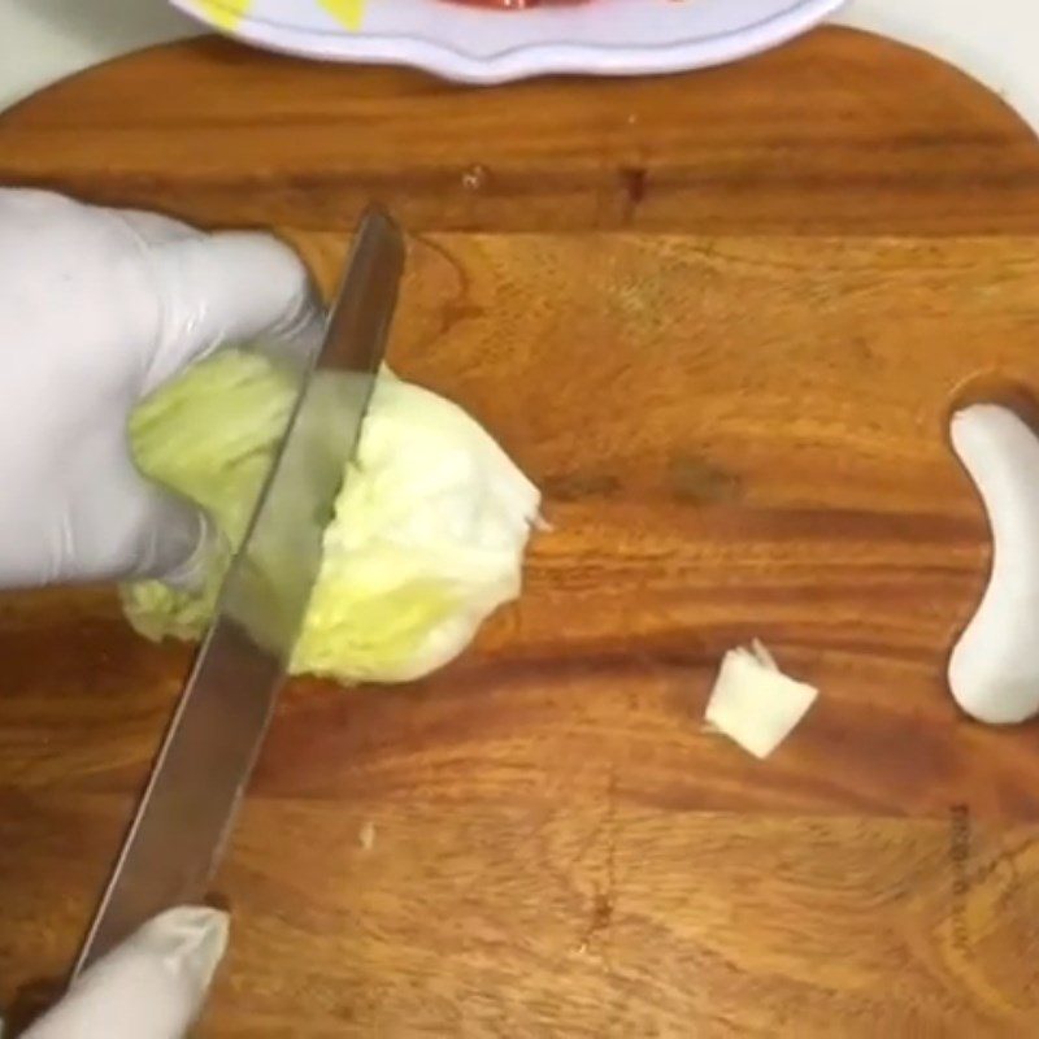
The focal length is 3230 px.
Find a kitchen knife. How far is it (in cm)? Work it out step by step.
Position in the image: (255, 609)
Endpoints: (78, 973), (395, 225)
Span in the image = √((395 − 78)² + (973 − 225)²) = 812 px
Real span ≈ 20.5 cm
Distance = focal length × real span / span in the image = 3230 × 20.5 / 812 = 81.5 cm
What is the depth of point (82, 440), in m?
0.780
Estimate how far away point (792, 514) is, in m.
0.827
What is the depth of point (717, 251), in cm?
83.5
